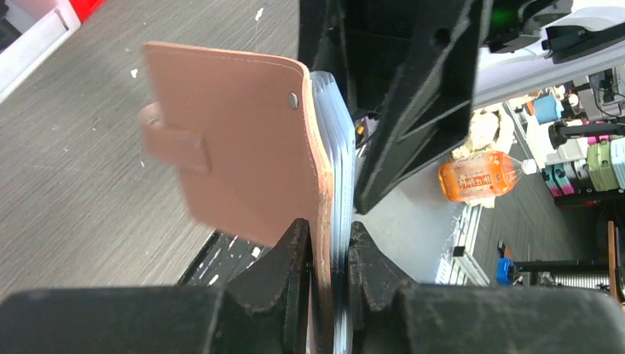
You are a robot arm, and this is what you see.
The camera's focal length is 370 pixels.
Looking through the camera, the surface at <407, 163> is about 0.18 metres away.
Between the surface at <284, 306> and the surface at <5, 71>, the lens is nearest to the surface at <284, 306>.
Of the surface at <331, 281> and the surface at <318, 8>, the shallower in depth is the surface at <331, 281>.
The range from the camera to the surface at <59, 37> is 0.36 metres.
The camera sees the surface at <473, 187> at a depth of 0.81 metres.
